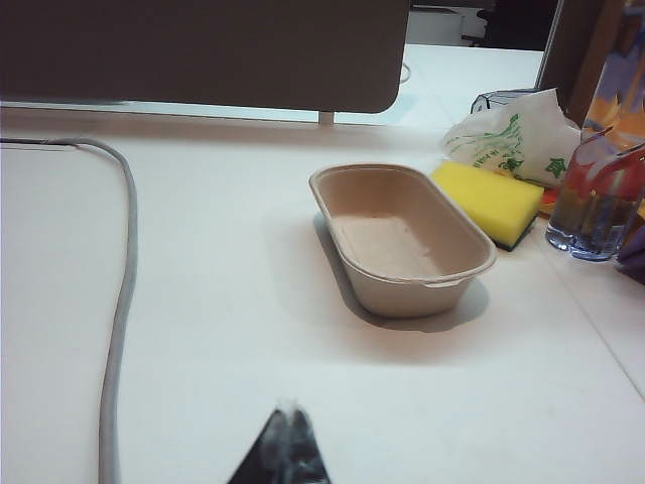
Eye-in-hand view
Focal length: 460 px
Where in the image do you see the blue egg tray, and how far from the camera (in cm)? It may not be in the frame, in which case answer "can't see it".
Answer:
can't see it
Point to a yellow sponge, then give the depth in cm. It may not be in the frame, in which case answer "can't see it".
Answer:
(489, 202), 40.9 cm
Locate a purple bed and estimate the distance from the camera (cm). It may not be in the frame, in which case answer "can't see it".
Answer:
can't see it
